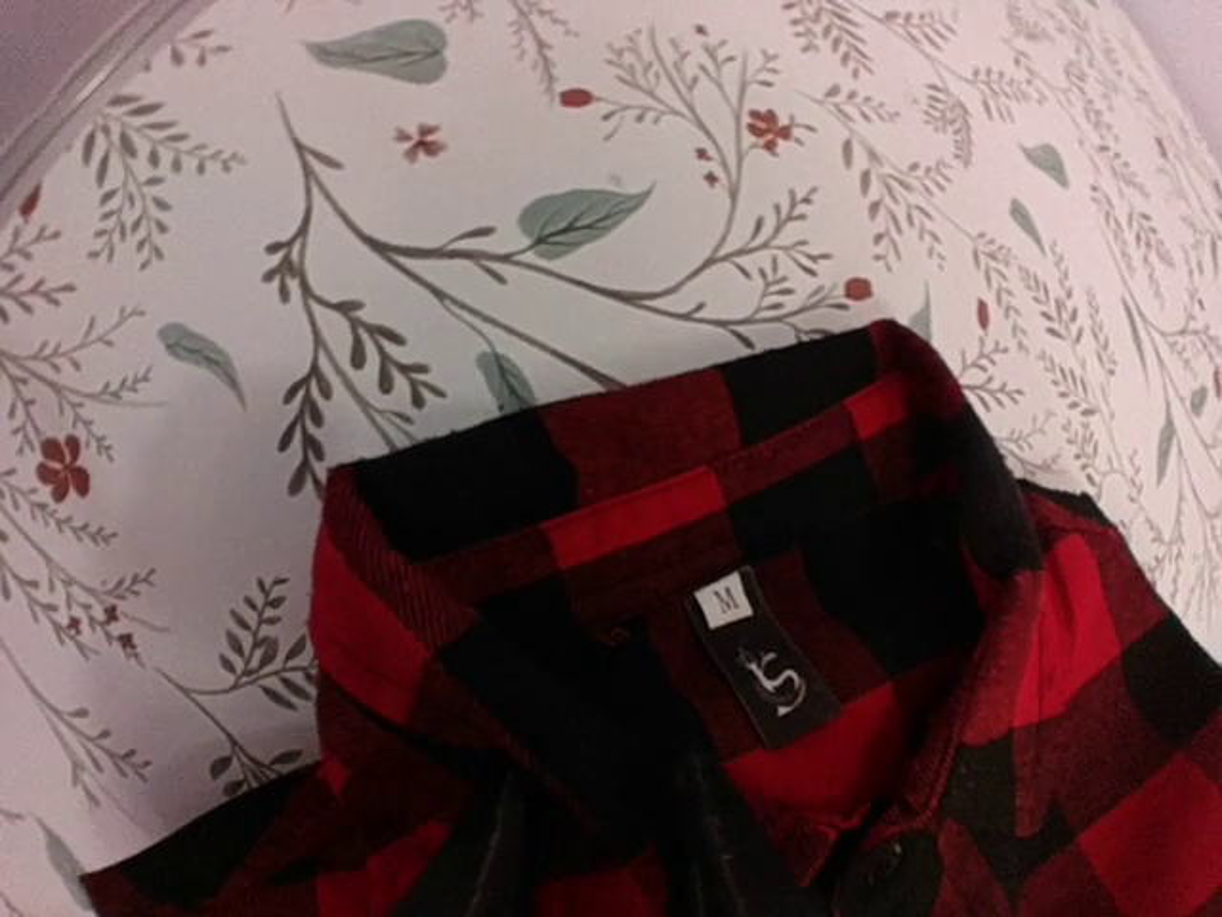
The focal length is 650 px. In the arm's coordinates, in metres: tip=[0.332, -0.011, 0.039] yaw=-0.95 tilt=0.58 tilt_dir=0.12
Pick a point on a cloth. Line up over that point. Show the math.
Cloth: at (541, 749)
Going straight down, the gripper lands at: (607, 779)
Gap right in the image ≈ -0.012 m
Gap up in the image ≈ 0.010 m
Image right, in the arm's axes = (cos(yaw), sin(yaw)) = (cos(-0.95), sin(-0.95)) = (0.582, -0.813)
Image up, in the arm's axes = (-sin(yaw), cos(yaw)) = (0.813, 0.582)
Move = gap right × image right + gap up × image up = -0.012 × (0.582, -0.813) + 0.010 × (0.813, 0.582) = (0.001, 0.016) m
Target = tip + move = (0.332, -0.011) + (0.001, 0.016) = (0.333, 0.005) m
Length of the move = √(0.001² + 0.016²) = 0.016 m
Lined up before the move (within 0.02 m)? 0.016 < 0.02, so yes
